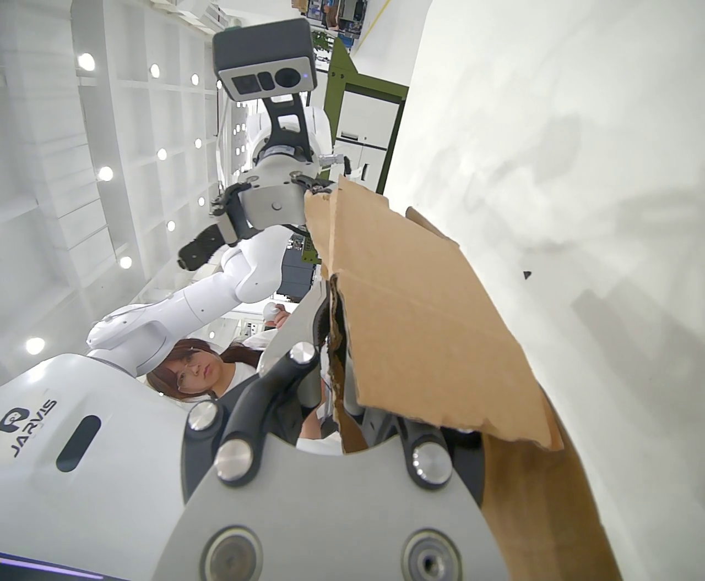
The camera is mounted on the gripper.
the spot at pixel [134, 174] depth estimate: 413cm
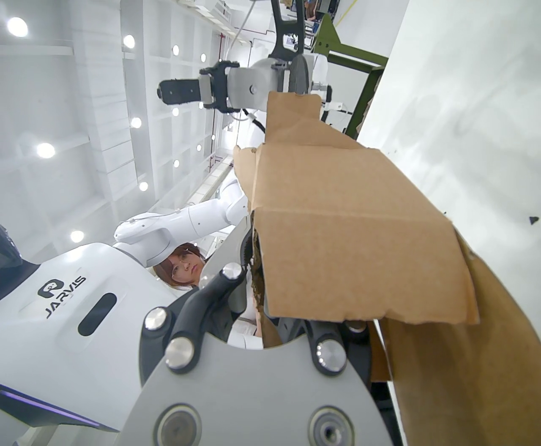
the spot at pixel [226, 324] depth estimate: 8cm
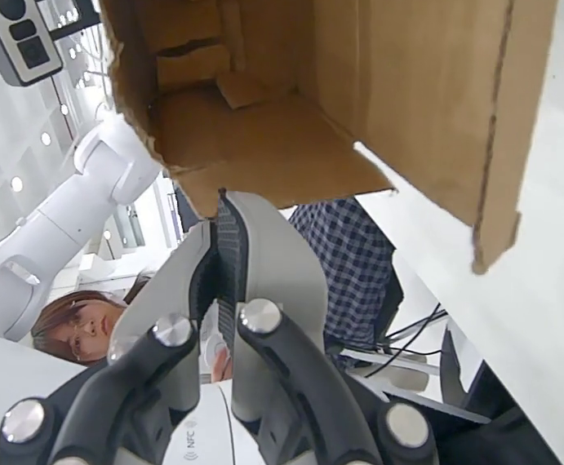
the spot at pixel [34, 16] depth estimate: 22cm
